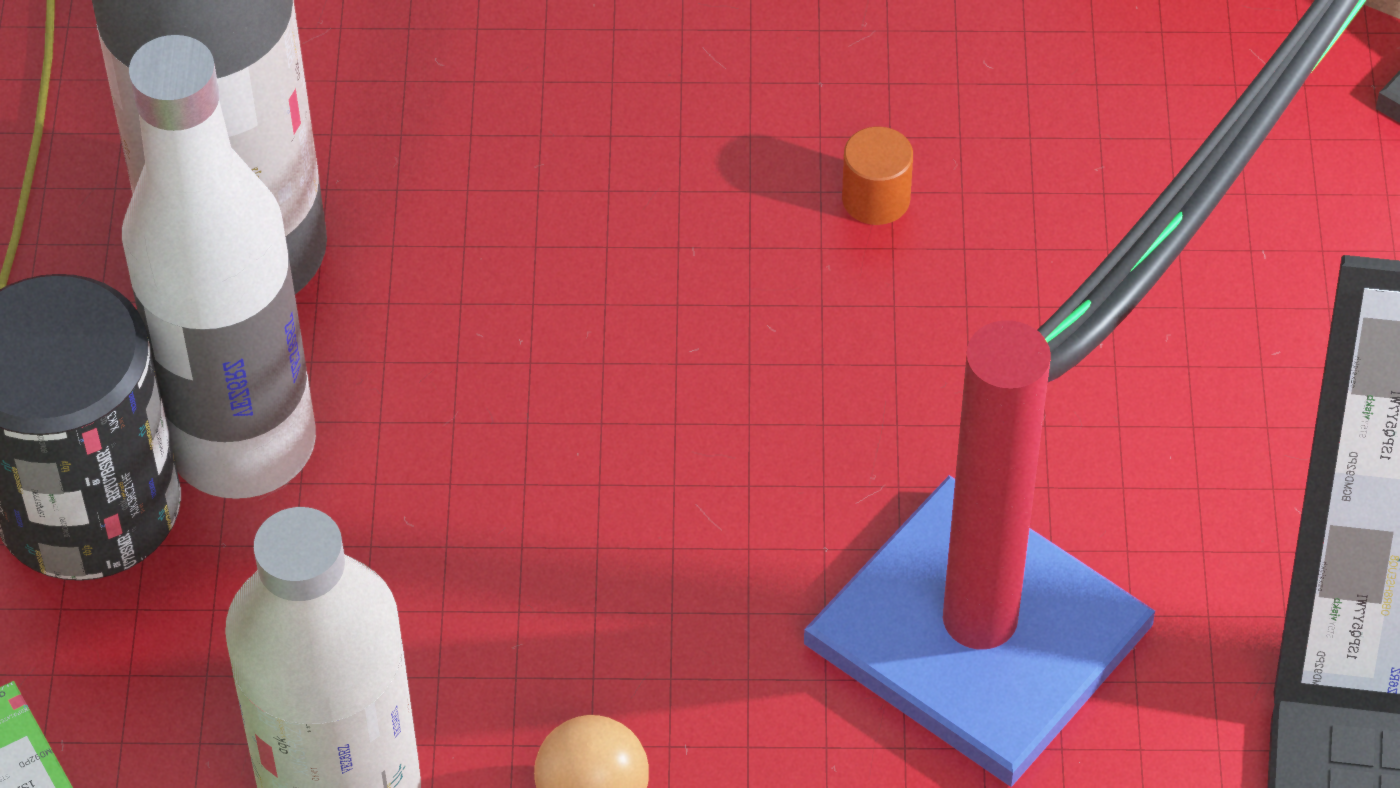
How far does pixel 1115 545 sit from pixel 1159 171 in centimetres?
19.1

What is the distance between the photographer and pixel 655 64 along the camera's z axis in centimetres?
160.7

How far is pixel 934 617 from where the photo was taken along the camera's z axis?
1427 mm

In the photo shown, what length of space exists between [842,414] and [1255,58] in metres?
0.263

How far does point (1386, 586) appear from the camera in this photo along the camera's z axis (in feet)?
4.519

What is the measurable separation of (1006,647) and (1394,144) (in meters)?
0.315

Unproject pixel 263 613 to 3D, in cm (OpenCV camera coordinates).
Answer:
(-15.1, 7.6, 127.6)

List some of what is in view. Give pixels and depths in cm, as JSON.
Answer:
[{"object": "cylinder", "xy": [877, 175], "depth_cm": 153.1}, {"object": "can", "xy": [80, 431], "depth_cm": 137.2}]

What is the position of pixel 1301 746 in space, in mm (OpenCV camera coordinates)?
(227, 133, 1397)

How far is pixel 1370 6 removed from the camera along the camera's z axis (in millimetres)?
1622

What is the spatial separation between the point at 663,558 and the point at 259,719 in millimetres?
212

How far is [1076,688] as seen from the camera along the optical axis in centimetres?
140.8

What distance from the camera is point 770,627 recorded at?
4.732ft

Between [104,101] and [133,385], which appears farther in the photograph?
[104,101]

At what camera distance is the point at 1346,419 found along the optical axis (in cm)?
134.5

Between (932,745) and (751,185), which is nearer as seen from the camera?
(932,745)

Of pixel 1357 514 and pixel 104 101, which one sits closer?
pixel 1357 514

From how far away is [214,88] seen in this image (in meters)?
1.311
